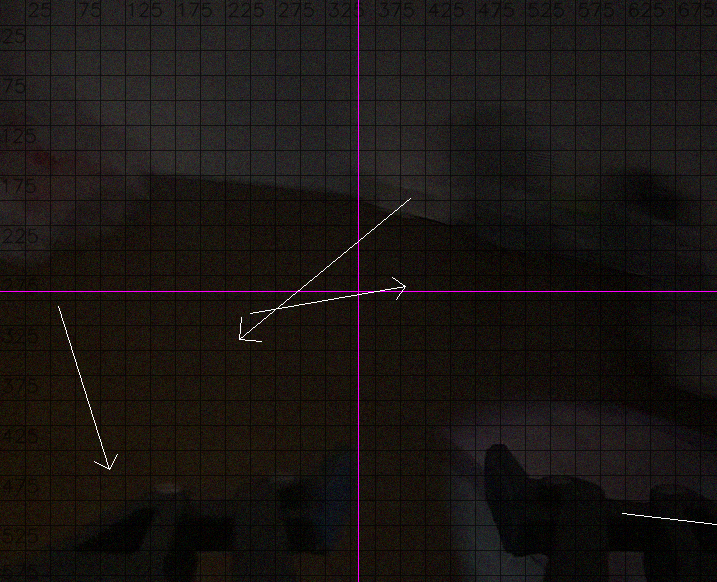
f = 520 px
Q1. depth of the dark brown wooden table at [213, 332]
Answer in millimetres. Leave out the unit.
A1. 317

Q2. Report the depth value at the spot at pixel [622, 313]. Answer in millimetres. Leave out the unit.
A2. 418

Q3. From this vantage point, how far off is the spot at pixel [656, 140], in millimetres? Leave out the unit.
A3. 501

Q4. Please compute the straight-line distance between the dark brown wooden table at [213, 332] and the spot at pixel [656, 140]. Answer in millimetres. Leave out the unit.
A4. 497

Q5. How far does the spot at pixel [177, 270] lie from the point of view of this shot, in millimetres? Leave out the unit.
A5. 369

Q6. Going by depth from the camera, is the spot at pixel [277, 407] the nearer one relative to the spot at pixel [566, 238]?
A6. yep

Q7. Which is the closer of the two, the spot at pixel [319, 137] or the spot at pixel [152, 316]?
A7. spot at pixel [152, 316]

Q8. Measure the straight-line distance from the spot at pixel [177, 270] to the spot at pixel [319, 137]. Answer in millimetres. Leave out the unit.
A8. 242

